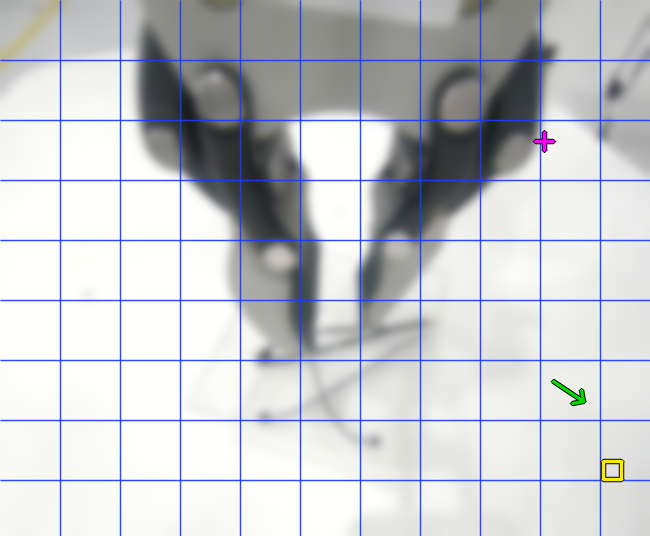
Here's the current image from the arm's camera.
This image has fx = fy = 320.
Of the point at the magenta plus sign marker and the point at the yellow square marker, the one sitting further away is the point at the magenta plus sign marker.
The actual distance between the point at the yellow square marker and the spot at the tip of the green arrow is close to 3.1 cm.
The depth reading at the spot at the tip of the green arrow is 14.0 cm.
